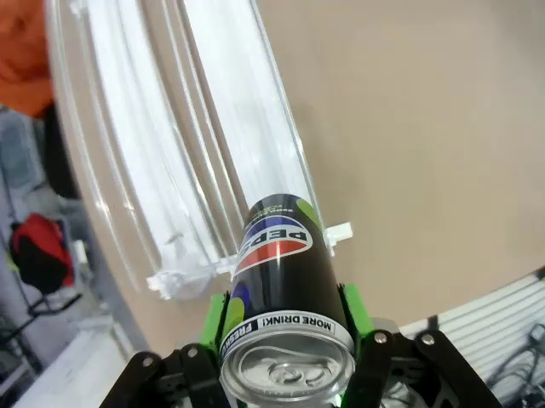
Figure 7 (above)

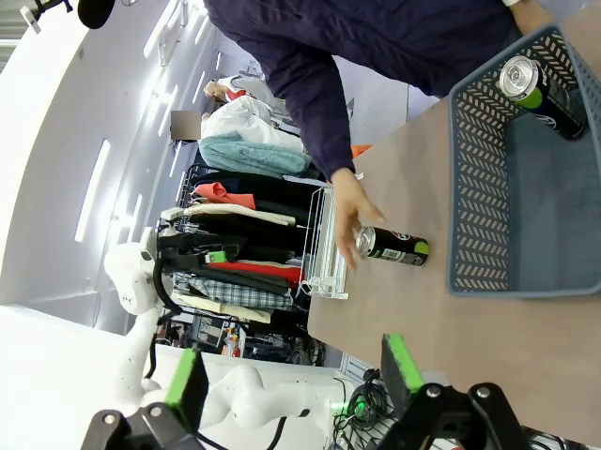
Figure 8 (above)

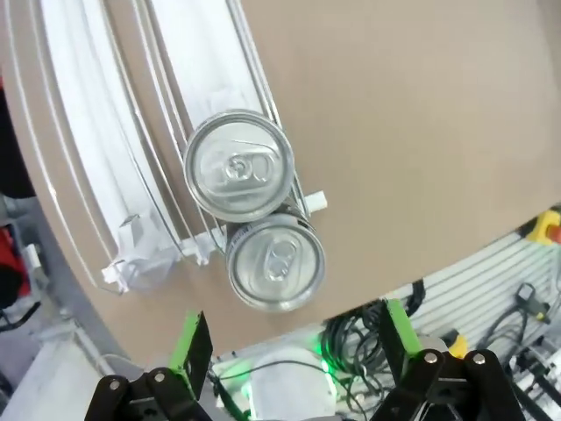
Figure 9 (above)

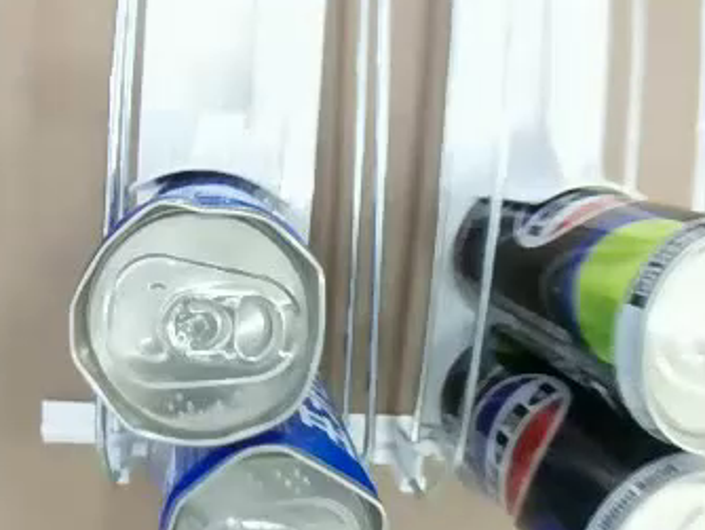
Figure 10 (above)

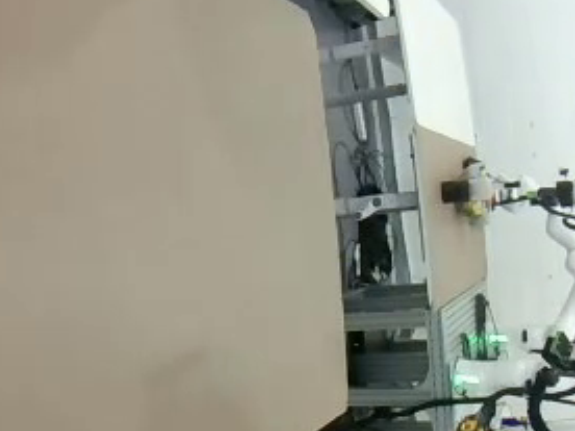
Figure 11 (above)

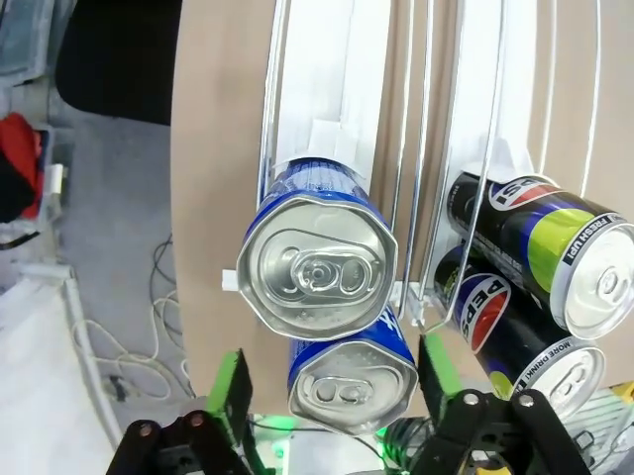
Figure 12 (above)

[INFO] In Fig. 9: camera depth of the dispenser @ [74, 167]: 0.26 meters
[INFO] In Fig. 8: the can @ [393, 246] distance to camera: 0.58 meters
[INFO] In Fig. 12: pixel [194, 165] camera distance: 0.23 meters
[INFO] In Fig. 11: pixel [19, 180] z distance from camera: 0.52 meters
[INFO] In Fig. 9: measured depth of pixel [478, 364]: 0.09 meters
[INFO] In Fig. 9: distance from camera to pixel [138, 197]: 0.28 meters
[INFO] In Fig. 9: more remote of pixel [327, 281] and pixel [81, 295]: pixel [81, 295]
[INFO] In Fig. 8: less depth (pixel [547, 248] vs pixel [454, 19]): pixel [547, 248]
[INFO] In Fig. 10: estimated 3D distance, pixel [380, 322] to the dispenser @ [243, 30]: 0.12 meters
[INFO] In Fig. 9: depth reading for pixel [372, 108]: 0.30 meters
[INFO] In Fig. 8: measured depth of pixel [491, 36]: 0.45 meters
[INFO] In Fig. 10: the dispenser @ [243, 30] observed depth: 0.27 meters
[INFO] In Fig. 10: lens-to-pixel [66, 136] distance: 0.27 meters
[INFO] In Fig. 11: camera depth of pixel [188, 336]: 0.71 meters
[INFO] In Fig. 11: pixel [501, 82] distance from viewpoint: 4.39 meters
